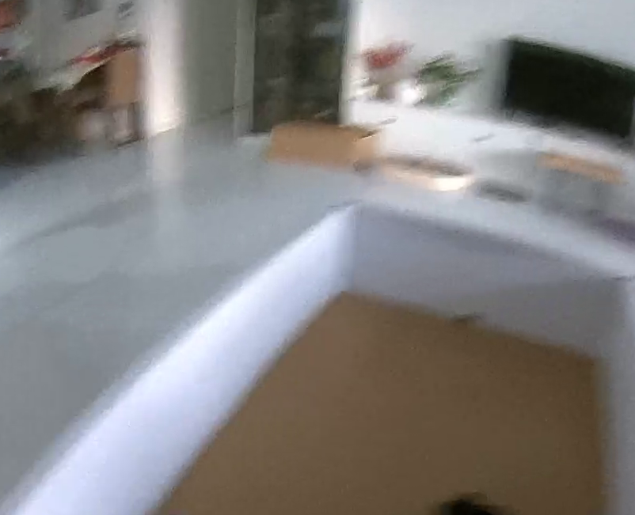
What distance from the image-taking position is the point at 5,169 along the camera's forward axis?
12.294ft

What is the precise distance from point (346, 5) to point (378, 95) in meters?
0.70

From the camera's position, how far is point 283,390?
38.7 centimetres

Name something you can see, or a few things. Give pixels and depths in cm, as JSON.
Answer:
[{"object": "white bin", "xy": [110, 410], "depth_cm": 25.1}]

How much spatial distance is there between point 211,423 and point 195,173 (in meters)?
2.99

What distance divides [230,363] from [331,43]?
3271 mm

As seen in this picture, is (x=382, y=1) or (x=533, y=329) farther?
(x=382, y=1)

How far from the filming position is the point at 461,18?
2858mm

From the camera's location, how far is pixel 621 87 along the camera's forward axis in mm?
2530

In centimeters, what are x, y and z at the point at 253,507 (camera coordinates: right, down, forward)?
(-4.5, 15.6, 28.2)

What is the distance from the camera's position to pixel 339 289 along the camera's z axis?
0.53m

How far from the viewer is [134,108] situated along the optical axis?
400.7 cm

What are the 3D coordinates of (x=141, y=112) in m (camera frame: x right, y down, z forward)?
(-1.552, -1.348, 4.031)

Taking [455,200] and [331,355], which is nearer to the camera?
[331,355]

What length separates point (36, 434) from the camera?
1.08m

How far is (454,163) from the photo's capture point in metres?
3.08

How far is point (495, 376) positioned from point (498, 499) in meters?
0.14

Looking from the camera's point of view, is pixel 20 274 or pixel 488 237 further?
pixel 20 274
